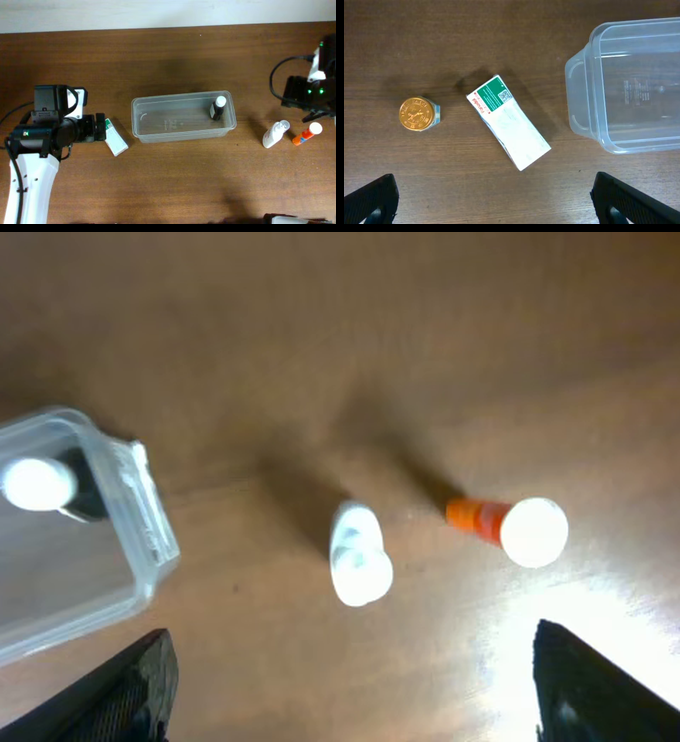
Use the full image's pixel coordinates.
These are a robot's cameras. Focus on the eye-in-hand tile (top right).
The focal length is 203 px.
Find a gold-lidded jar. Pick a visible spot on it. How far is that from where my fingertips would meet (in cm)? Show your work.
Where the fingertips would meet: pixel (495, 184), depth ≈ 9.5 cm
Gold-lidded jar: pixel (419, 114), depth ≈ 23.3 cm
Forward = object depth - fingertip depth = 23.3 - 9.5 = 13.8 cm
Right of the fingertips ≈ -8.9 cm
Down from the fingertips ≈ -3.1 cm
Distance = √(forward² + right² + down²) = √(13.8² + (-8.9)² + (-3.1)²) = 16.7 cm
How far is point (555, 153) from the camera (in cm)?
29.8
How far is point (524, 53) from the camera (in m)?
0.297
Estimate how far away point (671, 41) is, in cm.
27.5
